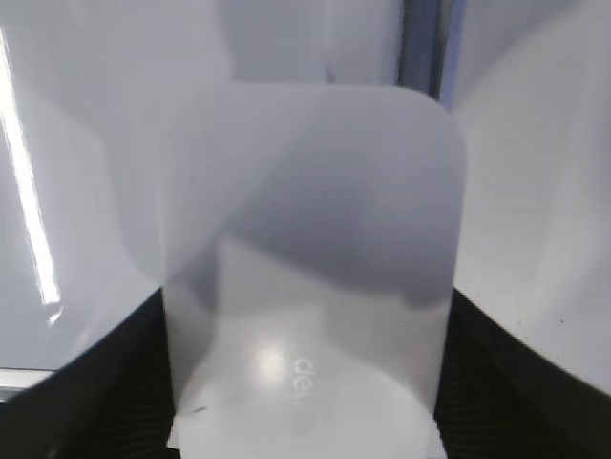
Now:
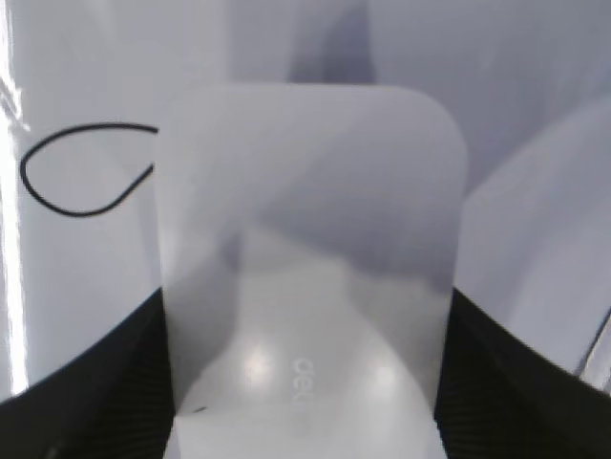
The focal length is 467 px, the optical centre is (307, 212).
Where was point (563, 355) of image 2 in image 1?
out of view
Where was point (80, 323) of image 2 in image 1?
out of view
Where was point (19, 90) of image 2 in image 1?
out of view
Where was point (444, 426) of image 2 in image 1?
on the gripper
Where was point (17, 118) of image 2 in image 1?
out of view
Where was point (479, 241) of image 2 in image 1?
out of view
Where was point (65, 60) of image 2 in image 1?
out of view
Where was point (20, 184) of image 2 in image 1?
out of view
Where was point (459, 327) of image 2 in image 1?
on the gripper
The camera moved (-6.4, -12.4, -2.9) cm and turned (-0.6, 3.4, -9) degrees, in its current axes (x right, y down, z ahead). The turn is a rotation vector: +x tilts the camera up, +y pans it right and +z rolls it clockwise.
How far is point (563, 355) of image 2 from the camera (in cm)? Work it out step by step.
Same point in image 1: out of view, so can't triangulate
Estimated depth ≈ 16.6 cm
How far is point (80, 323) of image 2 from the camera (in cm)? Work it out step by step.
Same point in image 1: out of view, so can't triangulate
Estimated depth ≈ 17.2 cm
